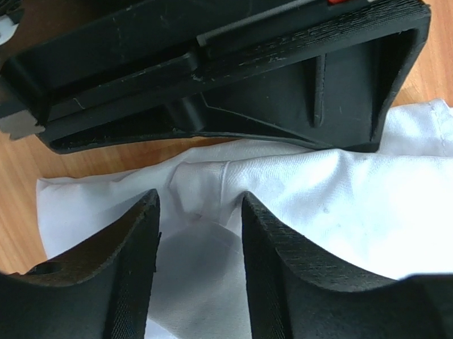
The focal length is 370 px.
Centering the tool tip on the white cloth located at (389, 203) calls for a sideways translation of 2.9 inches to the right.
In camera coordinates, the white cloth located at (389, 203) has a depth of 5.7 inches.
